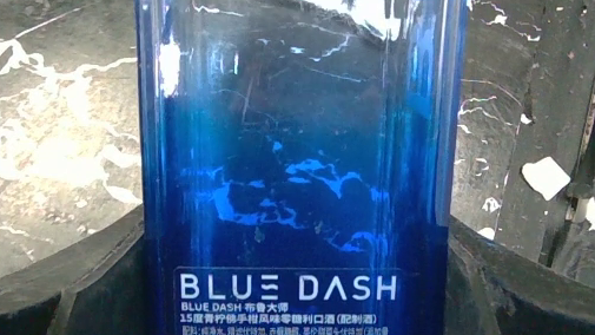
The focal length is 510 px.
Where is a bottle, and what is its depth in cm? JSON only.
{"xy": [302, 146], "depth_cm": 9.1}
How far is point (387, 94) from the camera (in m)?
0.091
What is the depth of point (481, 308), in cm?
8.0
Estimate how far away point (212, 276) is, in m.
0.093
